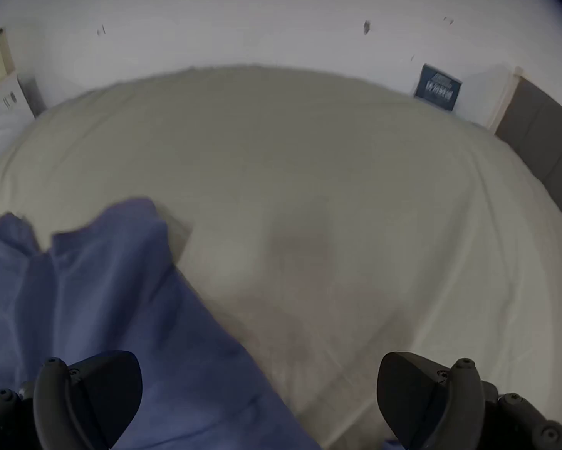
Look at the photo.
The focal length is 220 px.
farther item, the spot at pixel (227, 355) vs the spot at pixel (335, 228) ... The spot at pixel (335, 228).
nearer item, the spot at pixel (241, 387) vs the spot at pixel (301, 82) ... The spot at pixel (241, 387).
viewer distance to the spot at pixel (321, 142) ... 22.5cm.
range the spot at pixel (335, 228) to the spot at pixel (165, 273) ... 12.0cm.
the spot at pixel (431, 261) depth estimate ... 14.3cm.
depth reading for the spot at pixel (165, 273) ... 12.3cm.
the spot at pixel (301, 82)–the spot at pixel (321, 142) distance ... 23.0cm.
